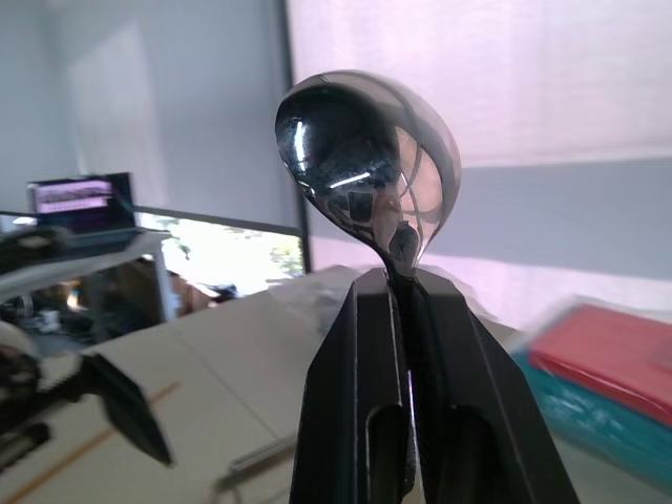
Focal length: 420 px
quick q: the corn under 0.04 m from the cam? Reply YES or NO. no corn visible
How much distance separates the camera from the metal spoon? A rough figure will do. approx. 0.09 m
